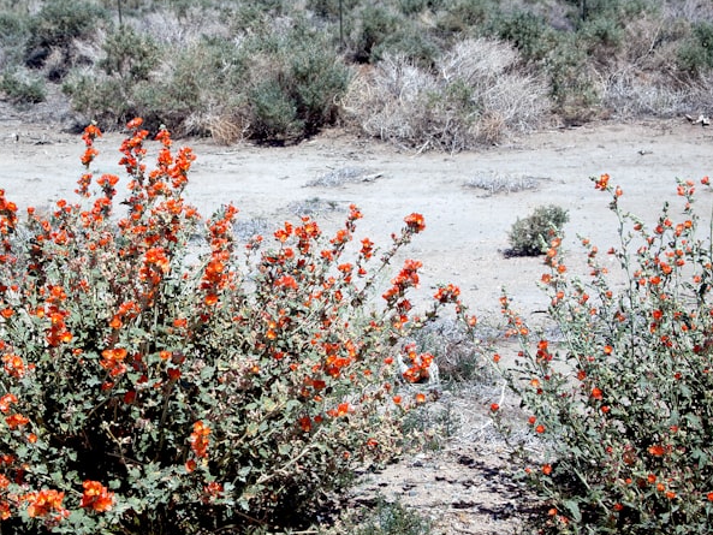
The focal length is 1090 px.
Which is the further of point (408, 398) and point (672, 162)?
point (672, 162)

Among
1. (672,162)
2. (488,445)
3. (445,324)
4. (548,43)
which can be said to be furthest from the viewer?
(548,43)

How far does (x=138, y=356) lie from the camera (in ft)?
11.3

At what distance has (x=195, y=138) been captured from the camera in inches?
545

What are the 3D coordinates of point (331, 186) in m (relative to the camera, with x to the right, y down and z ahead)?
(-0.25, -0.80, 10.86)

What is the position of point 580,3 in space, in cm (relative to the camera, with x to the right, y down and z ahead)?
(493, -585, 2444)

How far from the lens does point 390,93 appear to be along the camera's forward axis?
13410 millimetres

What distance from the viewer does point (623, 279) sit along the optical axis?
7.49 metres

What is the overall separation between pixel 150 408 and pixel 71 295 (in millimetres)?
486

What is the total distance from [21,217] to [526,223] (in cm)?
444

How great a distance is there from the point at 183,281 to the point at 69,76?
13.6m

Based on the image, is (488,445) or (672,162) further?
(672,162)

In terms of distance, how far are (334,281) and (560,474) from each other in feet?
3.65

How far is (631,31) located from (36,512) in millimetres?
14791

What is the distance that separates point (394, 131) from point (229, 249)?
8807 millimetres

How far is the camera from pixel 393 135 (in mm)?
12908

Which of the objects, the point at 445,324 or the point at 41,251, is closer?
the point at 41,251

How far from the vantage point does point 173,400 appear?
3.60 metres

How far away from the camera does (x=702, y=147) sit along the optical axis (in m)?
12.2

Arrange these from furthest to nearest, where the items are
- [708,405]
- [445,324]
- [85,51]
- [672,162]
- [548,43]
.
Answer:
[85,51], [548,43], [672,162], [445,324], [708,405]

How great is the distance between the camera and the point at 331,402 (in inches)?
147

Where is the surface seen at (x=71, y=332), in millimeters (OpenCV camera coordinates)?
(-936, 214, 3519)

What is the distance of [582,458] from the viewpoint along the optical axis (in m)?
3.79
